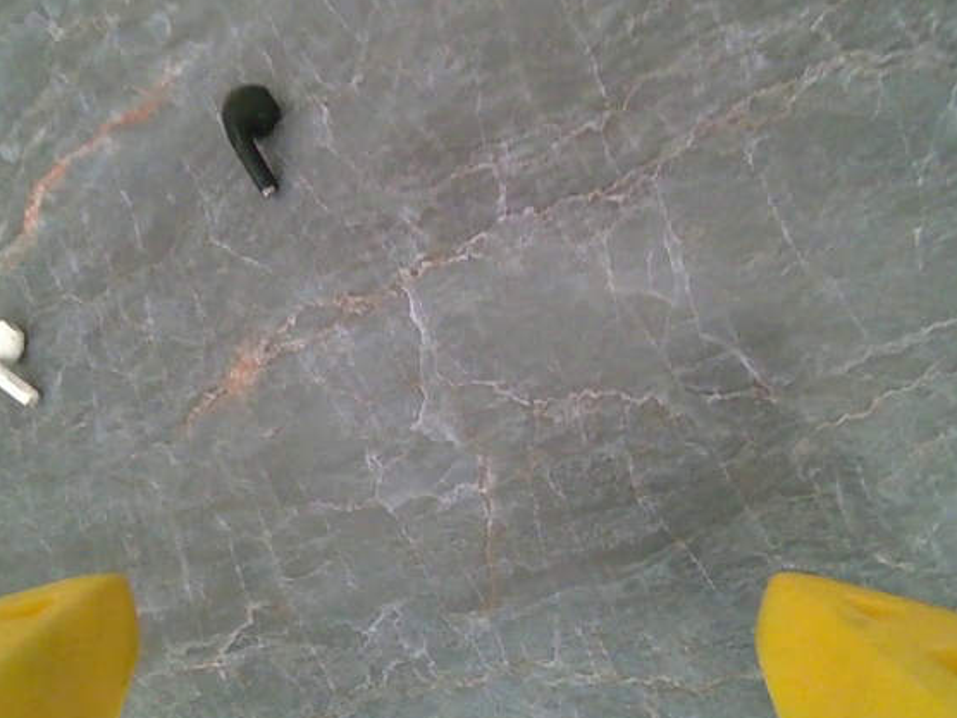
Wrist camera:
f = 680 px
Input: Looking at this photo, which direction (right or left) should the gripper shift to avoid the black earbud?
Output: Right.
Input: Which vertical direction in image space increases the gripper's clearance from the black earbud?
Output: Down.
